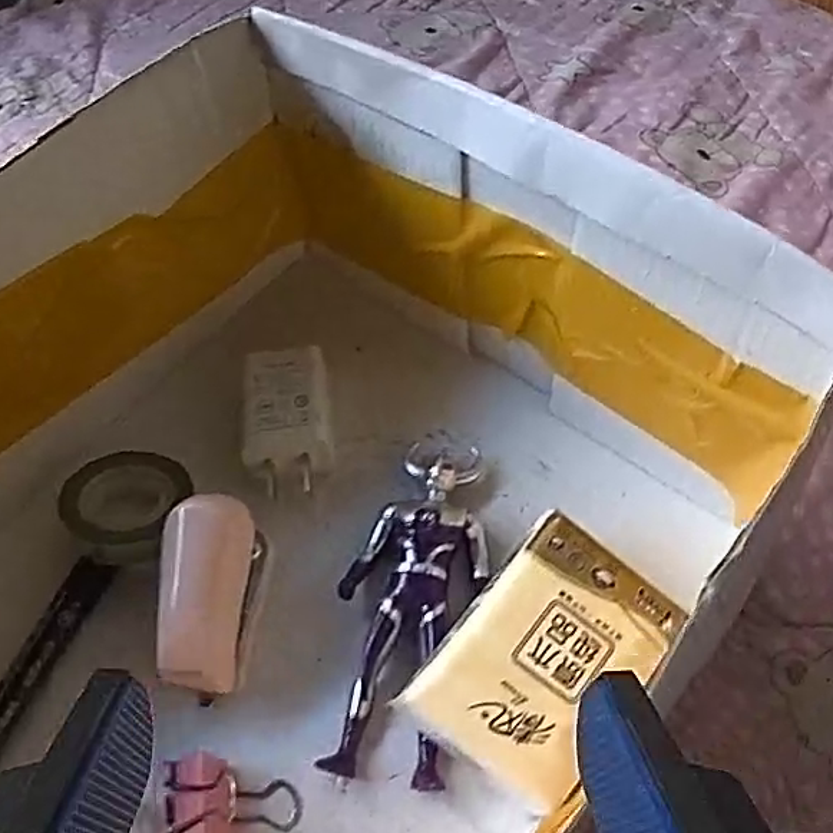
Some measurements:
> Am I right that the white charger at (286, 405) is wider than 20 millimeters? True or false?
true
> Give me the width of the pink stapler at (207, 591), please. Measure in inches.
1.1 inches
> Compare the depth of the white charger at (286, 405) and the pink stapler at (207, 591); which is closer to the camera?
the pink stapler
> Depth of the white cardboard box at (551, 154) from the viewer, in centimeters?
22.3 centimeters
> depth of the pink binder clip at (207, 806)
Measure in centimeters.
24.8 centimeters
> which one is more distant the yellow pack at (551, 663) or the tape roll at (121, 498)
the tape roll
